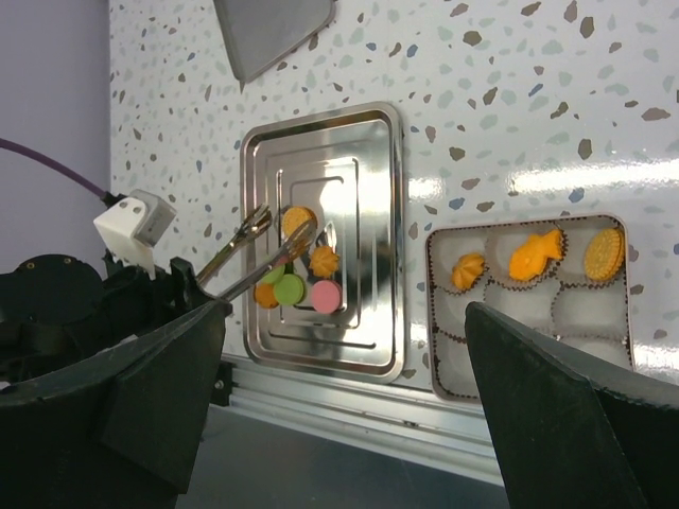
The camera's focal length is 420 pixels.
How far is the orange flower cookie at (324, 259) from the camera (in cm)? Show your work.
True size: about 4.1 cm
Opposite edges: (322, 276), (326, 246)
Size in the image = sqrt((326 - 322)^2 + (276 - 246)^2) = 30 px
Distance from the camera = focal length * true size / size in the image = 420 * 4.1 / 30 = 57.4 cm
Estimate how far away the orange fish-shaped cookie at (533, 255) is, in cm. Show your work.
True size: about 6.2 cm
Opposite edges: (509, 274), (561, 235)
Size in the image = sqrt((561 - 509)^2 + (274 - 235)^2) = 65 px
Distance from the camera = focal length * true size / size in the image = 420 * 6.2 / 65 = 40.1 cm
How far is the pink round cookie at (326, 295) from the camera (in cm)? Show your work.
True size: about 4.4 cm
Opposite edges: (326, 280), (326, 313)
Size in the image = 313 - 280 = 33 px
Distance from the camera = focal length * true size / size in the image = 420 * 4.4 / 33 = 56.0 cm
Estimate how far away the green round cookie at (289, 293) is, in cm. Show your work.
True size: about 4.2 cm
Opposite edges: (289, 274), (289, 304)
Size in the image = 304 - 274 = 30 px
Distance from the camera = focal length * true size / size in the image = 420 * 4.2 / 30 = 58.8 cm
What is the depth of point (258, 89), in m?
0.61
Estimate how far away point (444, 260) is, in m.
0.47
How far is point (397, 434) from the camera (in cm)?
51.2
